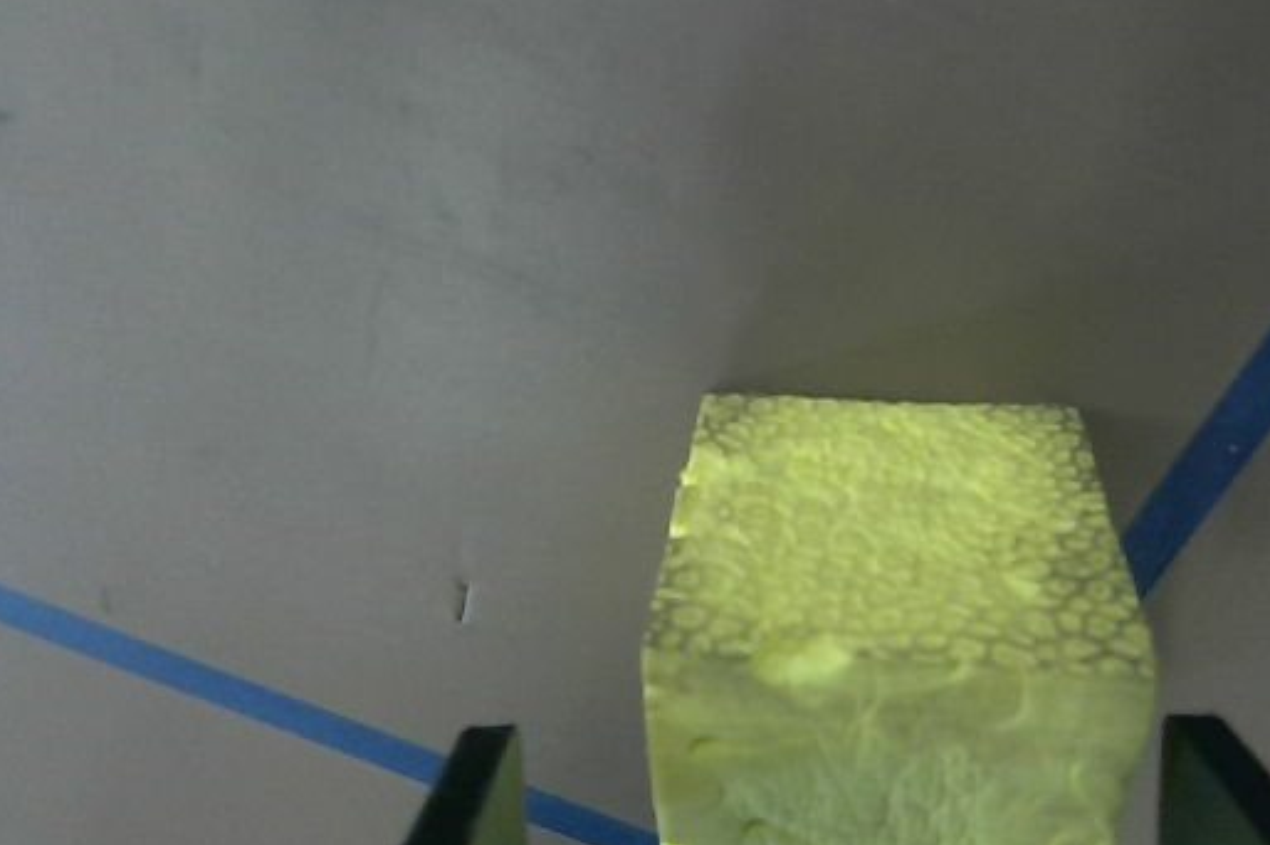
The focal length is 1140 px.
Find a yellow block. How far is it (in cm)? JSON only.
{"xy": [900, 675], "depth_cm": 13.0}
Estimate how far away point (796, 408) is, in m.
0.179
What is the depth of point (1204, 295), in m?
0.169
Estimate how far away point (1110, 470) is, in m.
0.184
